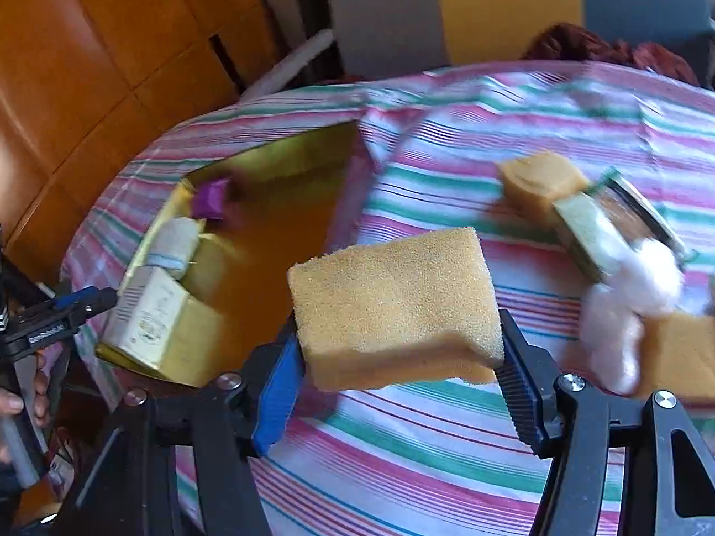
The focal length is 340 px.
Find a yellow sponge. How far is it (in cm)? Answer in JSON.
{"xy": [395, 308], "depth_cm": 10.6}
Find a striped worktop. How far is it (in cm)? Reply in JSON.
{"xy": [511, 473], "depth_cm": 15.0}
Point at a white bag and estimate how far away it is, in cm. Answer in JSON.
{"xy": [635, 303], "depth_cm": 14.8}
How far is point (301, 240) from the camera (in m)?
0.323
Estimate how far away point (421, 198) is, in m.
0.313
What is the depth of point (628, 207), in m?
0.220
